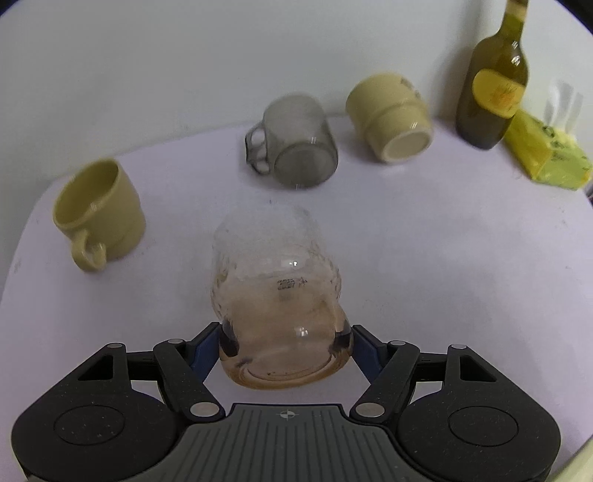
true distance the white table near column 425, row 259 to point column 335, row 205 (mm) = 117
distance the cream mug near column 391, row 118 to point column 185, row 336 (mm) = 309
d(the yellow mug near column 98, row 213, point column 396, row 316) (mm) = 289
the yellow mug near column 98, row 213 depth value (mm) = 208
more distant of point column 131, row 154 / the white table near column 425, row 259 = point column 131, row 154
